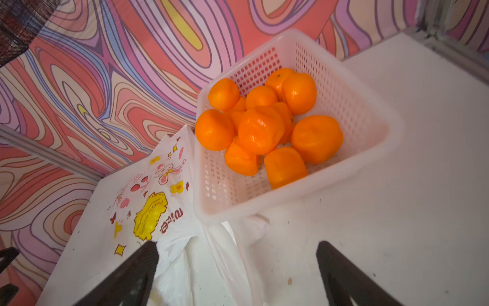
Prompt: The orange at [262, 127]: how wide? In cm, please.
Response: Somewhere near 7.2cm.

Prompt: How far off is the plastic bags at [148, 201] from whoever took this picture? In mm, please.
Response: Its depth is about 406mm.

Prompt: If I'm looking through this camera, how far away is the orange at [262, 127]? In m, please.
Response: 0.270m from the camera.

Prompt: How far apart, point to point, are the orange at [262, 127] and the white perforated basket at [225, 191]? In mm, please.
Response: The distance is about 122mm.

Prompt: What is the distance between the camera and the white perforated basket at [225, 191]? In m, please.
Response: Its depth is about 0.303m.

